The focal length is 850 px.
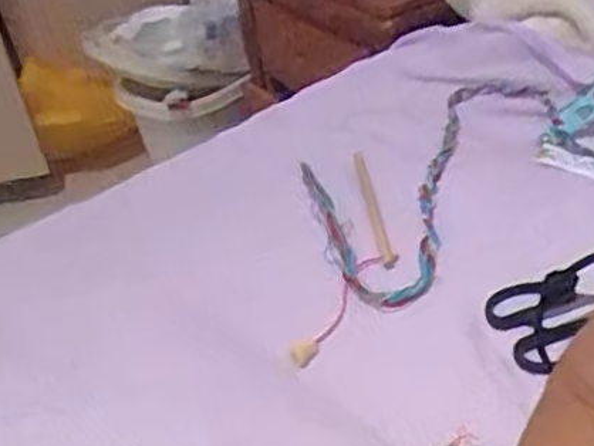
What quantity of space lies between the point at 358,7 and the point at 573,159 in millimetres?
719

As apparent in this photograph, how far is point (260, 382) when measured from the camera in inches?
22.74

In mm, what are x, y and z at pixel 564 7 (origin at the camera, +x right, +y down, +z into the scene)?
(254, -204, 811)

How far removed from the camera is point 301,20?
4.468 ft

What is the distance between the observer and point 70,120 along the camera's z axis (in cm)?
165.7

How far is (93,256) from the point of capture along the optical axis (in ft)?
2.473

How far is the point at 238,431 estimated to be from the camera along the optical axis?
54.1 cm

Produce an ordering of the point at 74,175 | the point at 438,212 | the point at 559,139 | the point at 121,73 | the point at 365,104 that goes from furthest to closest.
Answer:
1. the point at 74,175
2. the point at 121,73
3. the point at 365,104
4. the point at 559,139
5. the point at 438,212

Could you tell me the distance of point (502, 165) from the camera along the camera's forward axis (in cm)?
70.5

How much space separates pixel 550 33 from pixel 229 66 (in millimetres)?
810

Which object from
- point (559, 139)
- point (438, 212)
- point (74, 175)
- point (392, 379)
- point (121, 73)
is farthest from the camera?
point (74, 175)

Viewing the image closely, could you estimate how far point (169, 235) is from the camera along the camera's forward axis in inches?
29.84

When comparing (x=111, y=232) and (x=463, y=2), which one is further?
(x=463, y=2)

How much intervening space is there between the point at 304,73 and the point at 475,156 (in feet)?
2.695

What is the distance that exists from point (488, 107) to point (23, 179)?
1199 millimetres

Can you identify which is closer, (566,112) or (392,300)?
(392,300)

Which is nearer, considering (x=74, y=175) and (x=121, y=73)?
(x=121, y=73)

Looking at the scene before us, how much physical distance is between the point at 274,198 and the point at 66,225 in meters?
0.188

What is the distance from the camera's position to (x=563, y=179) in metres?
0.689

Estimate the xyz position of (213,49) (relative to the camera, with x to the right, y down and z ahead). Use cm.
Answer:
(-14.5, -30.3, 148.1)

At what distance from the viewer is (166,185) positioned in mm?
777

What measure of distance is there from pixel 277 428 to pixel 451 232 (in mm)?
208

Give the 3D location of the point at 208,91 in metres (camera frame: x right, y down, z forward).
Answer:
(-0.156, -0.230, 1.490)
